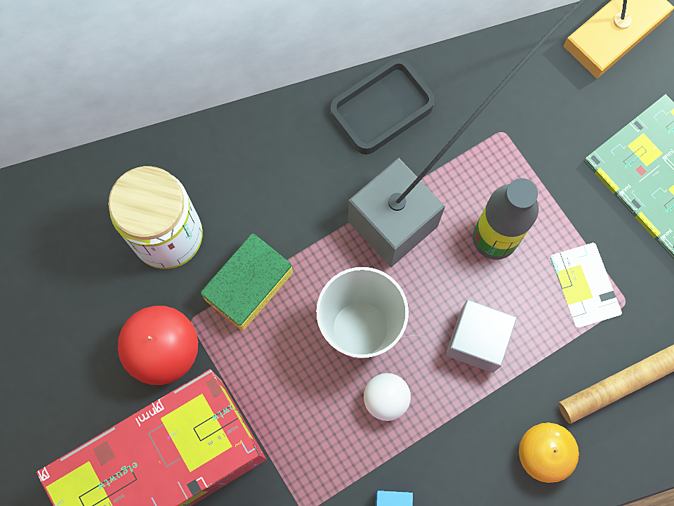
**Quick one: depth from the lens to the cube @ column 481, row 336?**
38.4 in

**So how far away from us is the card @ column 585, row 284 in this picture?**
41.1 in

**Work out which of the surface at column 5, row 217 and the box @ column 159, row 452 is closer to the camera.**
the box @ column 159, row 452

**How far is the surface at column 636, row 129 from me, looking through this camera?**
42.6 in

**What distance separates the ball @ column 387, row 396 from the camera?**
38.0 in

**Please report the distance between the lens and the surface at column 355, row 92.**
42.9 in

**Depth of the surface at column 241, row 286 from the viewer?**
39.6 in

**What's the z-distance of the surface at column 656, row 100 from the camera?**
43.4 in

